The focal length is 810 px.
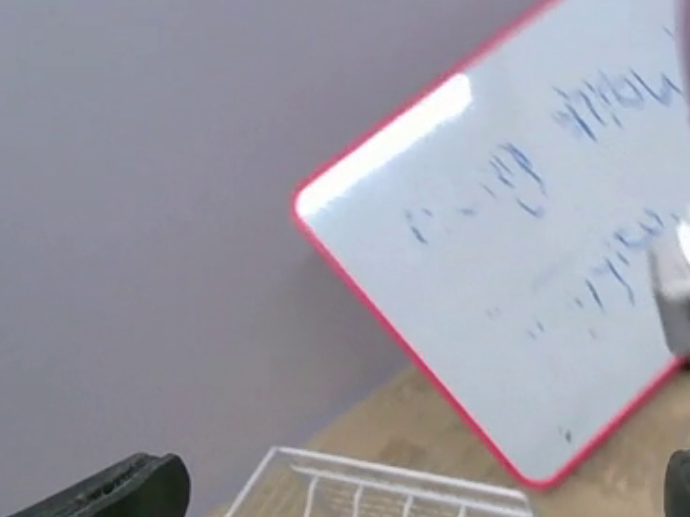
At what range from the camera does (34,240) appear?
646 millimetres

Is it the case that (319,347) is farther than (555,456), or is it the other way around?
(319,347)

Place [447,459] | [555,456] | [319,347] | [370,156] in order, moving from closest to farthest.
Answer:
1. [555,456]
2. [370,156]
3. [447,459]
4. [319,347]

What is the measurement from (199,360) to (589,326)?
0.339 m

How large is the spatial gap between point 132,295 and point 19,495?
0.649 feet

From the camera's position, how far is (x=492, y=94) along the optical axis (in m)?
0.653

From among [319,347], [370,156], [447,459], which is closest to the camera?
[370,156]

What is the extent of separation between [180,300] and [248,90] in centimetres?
18.2

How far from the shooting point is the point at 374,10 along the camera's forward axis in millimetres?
688

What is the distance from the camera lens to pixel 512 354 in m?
0.604

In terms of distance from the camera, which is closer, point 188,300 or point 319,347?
point 188,300

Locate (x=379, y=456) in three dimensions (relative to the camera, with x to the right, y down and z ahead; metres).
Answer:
(0.032, 0.181, 0.727)

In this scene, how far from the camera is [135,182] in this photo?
25.96 inches

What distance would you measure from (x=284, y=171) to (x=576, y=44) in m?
0.266

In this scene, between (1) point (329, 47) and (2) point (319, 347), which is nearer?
(1) point (329, 47)

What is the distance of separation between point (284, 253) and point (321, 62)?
16.4 centimetres

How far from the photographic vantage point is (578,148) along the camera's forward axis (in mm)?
647

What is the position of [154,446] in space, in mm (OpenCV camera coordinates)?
(-167, 169, 738)

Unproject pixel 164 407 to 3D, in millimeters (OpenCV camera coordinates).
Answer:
(-157, 132, 729)

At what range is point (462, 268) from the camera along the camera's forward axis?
0.619m

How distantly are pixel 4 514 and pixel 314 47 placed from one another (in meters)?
0.467

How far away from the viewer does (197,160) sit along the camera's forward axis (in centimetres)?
67.2

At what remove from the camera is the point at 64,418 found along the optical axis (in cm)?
69.8
